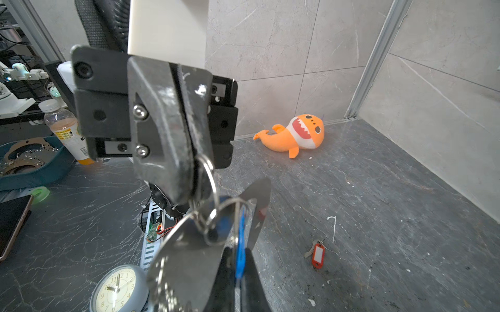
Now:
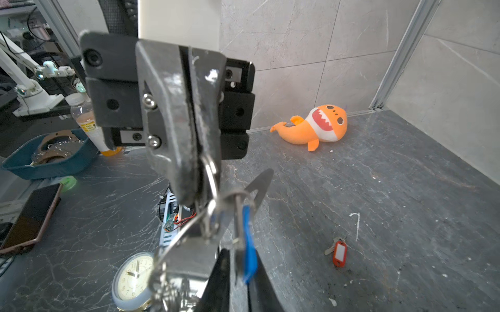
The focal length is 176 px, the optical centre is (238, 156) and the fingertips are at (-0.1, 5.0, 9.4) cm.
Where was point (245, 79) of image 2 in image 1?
[229, 95]
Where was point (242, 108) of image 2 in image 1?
[226, 121]
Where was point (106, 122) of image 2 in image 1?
[91, 132]
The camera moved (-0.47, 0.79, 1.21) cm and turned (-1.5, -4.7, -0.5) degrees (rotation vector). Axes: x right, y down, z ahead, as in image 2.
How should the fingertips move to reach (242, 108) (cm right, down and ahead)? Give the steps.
Same point in image 1: (226, 121)
Lens distortion: small
With the camera's turn undone = (226, 121) rotated by (1.5, 4.7, 0.5) degrees = (241, 116)
Disparity in y = 116 - 108 = 8 px, too small to triangulate
Estimated depth ~ 13.1 cm
Right of the camera ~ 0.2 cm
Down from the camera ~ -3.3 cm
Offset = (right, down, depth) - fingertips = (0.2, -3.3, 13.1) - (-0.1, 5.0, 9.4) = (0.3, -8.3, 3.7) cm
Between the fingers? no
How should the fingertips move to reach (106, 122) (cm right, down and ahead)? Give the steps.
Same point in image 1: (91, 132)
Lens distortion: small
With the camera's turn undone = (91, 132) rotated by (1.5, 4.7, 0.5) degrees = (114, 128)
Disparity in x = 114 - 106 = 8 px, too small to triangulate
Estimated depth ~ 10.5 cm
Right of the camera = (x - centre x) * depth / focal length = (106 - 238) * 10.5 / 176 = -7.9 cm
Down from the camera = (y - centre y) * depth / focal length = (122 - 156) * 10.5 / 176 = -2.0 cm
Offset = (right, down, depth) - fingertips = (-7.9, -2.0, 10.5) - (-0.1, 5.0, 9.4) = (-7.8, -7.0, 1.1) cm
Between the fingers? no
